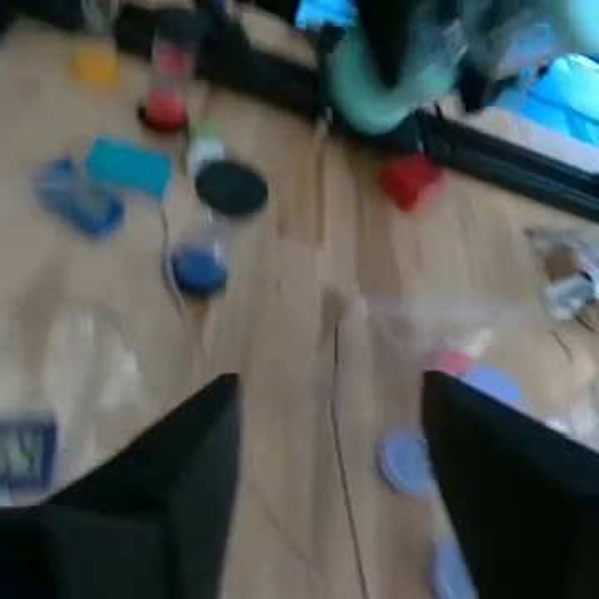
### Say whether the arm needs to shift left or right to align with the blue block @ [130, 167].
Left, as far as I can tell.

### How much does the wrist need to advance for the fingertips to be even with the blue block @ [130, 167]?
Around 34.1 cm to go.

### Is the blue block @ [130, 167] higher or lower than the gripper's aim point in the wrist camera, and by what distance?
Go 0.5 cm up.

